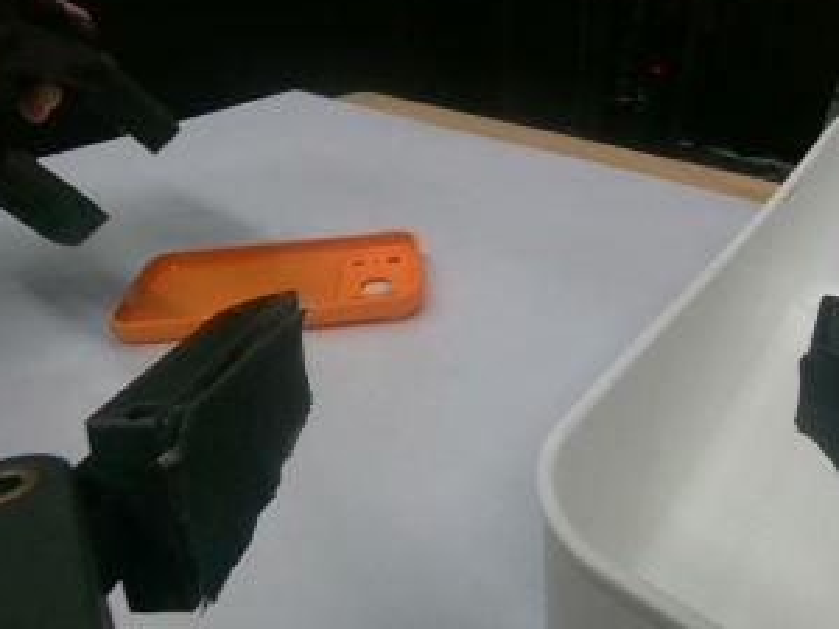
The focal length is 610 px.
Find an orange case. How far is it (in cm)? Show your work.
Location: (353, 272)
Edges: (122, 301), (417, 272)
Size in pixels = √((417 - 122)² + (301 - 272)²) = 296 px
Physical size ≈ 15.3 cm
Depth = focal length · physical size / size in pixels = 610 · 15.3 / 296 = 31.5 cm
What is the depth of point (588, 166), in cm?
47.8
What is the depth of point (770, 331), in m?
0.268
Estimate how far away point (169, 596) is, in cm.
6.6
